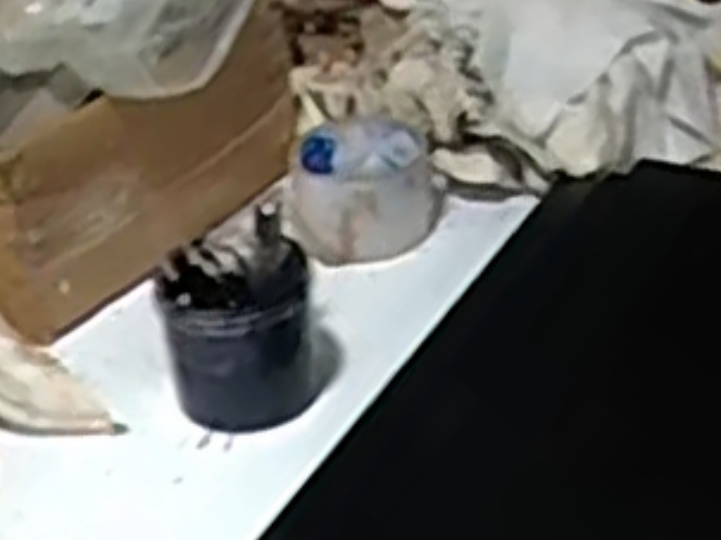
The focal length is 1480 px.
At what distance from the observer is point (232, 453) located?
761mm

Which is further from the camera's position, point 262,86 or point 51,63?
point 262,86

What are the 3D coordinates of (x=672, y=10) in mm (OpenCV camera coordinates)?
(215, -179, 1021)

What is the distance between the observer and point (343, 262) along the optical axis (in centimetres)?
92.6

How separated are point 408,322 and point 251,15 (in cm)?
23.2

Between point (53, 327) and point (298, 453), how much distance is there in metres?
0.199

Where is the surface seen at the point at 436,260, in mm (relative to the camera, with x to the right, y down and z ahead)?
(48, -6, 936)

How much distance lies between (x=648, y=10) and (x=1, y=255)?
469 millimetres

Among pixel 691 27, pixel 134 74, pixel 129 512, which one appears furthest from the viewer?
pixel 691 27

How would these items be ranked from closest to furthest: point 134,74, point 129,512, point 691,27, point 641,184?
point 129,512, point 134,74, point 641,184, point 691,27

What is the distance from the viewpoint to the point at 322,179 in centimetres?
89.9

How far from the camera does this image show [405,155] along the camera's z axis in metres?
0.959

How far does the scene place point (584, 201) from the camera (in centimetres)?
96.2

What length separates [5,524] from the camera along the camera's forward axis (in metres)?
0.752

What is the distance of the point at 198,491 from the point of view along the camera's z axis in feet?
2.416

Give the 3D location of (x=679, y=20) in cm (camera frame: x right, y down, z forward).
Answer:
(21.9, -17.2, 101.9)

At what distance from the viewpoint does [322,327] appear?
2.737 ft

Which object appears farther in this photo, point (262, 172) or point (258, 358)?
point (262, 172)

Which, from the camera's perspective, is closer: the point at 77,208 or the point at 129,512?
the point at 129,512

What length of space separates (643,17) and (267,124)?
0.872 feet

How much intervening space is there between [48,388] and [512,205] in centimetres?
32.9

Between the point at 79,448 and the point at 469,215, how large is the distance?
0.319 meters

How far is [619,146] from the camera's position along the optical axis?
977 millimetres
